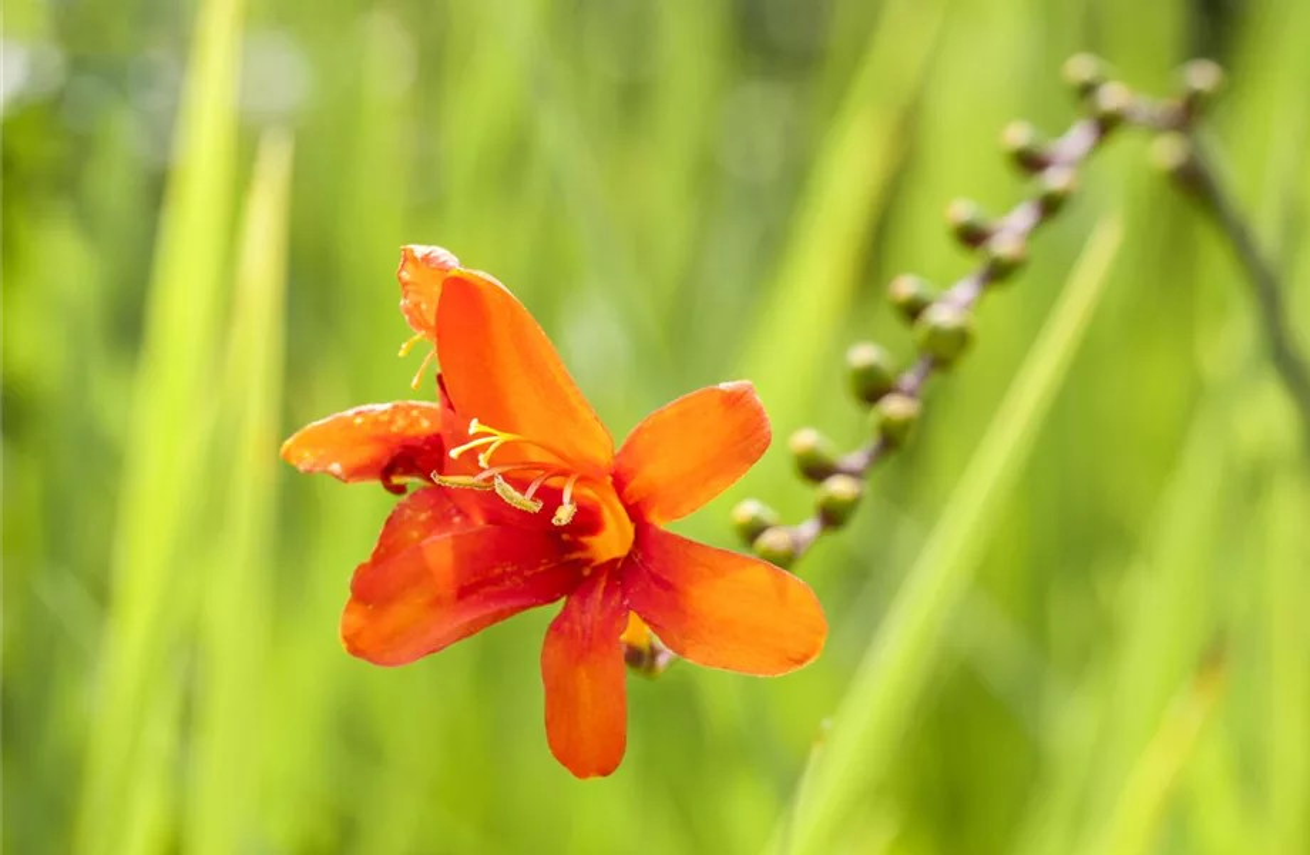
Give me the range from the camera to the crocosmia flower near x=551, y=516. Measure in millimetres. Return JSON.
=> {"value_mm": 202}
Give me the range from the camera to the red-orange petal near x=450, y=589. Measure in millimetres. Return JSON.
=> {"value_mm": 188}
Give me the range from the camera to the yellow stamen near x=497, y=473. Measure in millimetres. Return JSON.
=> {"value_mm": 198}
